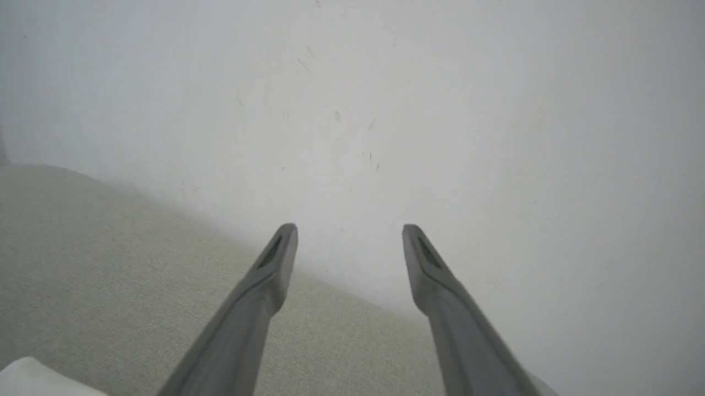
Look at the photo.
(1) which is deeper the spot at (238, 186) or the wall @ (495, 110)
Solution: The spot at (238, 186).
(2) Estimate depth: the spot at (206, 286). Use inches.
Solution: 14.2in.
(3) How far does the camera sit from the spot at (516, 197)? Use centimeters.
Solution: 44.7cm.
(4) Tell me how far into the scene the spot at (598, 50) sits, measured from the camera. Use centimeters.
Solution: 35.3cm.
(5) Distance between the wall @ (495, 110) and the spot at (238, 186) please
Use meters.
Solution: 0.528m.
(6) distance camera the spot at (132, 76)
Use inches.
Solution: 23.7in.
